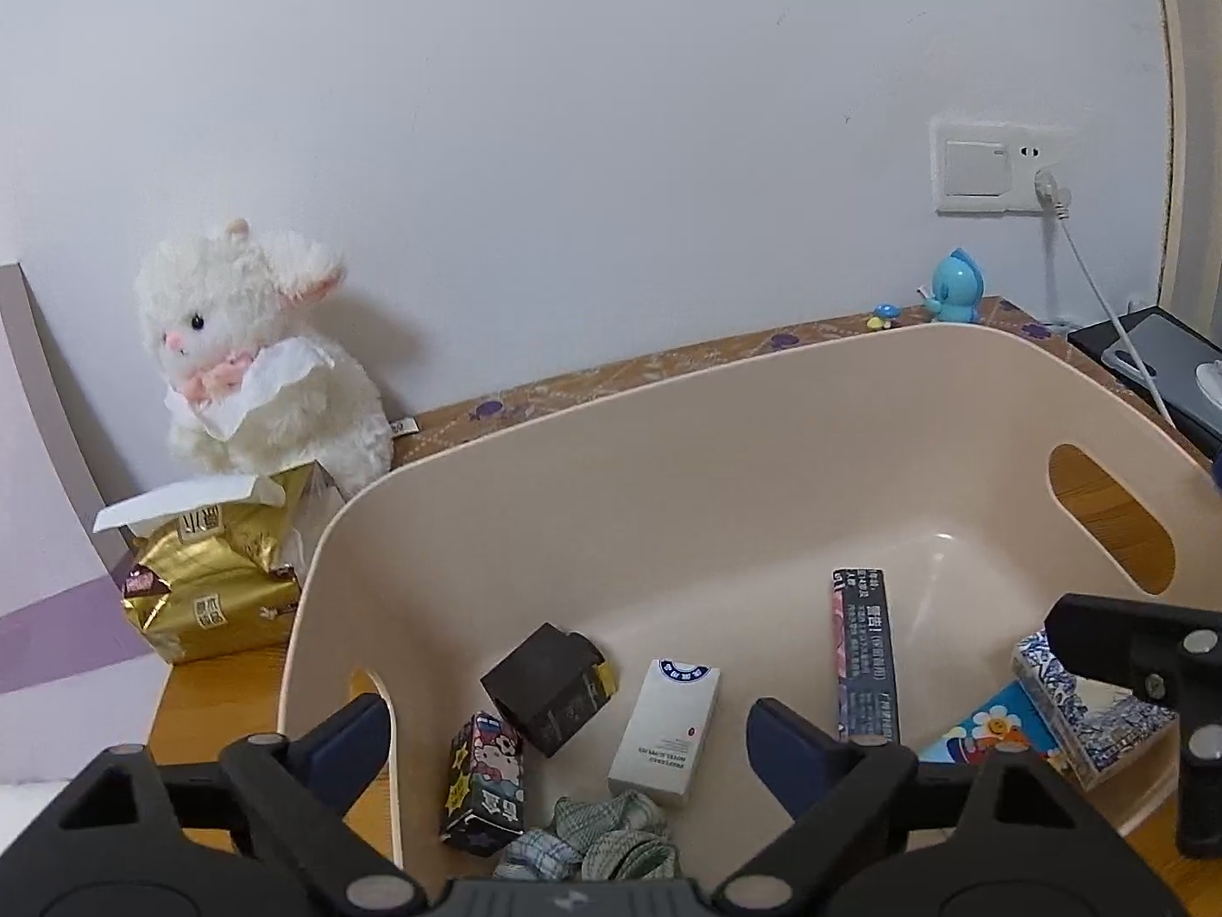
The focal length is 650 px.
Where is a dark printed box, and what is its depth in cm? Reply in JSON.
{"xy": [485, 800], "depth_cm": 21.9}
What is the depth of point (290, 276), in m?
0.364
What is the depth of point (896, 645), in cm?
26.3
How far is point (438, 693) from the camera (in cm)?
26.4
